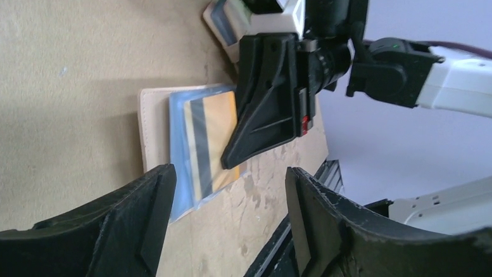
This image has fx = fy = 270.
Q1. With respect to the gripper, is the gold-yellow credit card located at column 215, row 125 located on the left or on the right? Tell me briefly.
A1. Left, no doubt.

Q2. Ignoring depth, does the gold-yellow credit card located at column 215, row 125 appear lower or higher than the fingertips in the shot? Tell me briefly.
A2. In the shot, the gold-yellow credit card located at column 215, row 125 appears higher than the fingertips.

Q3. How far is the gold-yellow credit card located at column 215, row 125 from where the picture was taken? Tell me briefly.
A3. It's 22.8 cm away.

